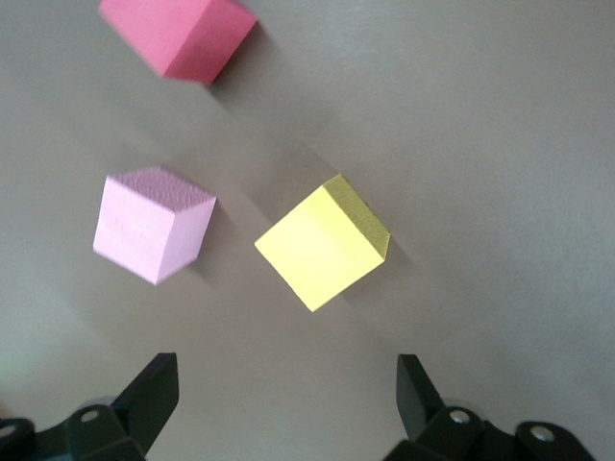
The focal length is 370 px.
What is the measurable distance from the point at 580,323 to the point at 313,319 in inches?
7.88

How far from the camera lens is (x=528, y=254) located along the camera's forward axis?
26.0 centimetres

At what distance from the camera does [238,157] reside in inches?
11.75

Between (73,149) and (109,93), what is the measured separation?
0.223 ft

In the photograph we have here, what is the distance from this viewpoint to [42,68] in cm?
32.2

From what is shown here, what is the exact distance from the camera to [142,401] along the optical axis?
0.119 m

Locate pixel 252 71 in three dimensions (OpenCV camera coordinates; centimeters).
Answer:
(-4.3, -12.1, 27.5)

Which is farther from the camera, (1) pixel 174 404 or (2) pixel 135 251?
(2) pixel 135 251

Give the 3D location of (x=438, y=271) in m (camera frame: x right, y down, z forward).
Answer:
(0.097, 0.028, 0.281)

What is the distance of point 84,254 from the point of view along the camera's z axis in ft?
1.225

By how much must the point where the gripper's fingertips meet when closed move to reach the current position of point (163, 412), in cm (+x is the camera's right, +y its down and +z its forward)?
(-4.4, 0.4, -2.8)

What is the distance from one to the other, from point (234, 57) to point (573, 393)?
360 millimetres

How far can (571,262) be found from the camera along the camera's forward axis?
0.255m

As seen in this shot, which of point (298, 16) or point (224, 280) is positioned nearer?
point (298, 16)

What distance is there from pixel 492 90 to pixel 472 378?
0.719ft

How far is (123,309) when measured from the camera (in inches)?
15.00

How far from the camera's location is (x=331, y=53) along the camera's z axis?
0.257 meters

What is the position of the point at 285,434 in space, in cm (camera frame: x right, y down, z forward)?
(-2.5, 20.1, 37.1)

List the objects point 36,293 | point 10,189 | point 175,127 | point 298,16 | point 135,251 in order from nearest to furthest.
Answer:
point 298,16
point 135,251
point 175,127
point 10,189
point 36,293

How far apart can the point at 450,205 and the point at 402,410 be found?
16.5 centimetres

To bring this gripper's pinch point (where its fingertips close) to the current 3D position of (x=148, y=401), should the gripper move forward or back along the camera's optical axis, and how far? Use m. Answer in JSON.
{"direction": "back", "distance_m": 0.041}

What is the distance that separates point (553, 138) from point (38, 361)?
1.858 feet

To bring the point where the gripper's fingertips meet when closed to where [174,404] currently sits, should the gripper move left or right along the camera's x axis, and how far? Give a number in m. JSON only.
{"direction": "left", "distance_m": 0.043}

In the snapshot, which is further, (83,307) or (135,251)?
(83,307)

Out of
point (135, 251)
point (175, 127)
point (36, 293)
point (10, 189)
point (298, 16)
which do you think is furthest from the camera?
point (36, 293)

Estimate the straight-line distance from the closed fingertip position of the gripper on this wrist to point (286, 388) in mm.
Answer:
208

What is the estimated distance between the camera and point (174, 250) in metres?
0.284
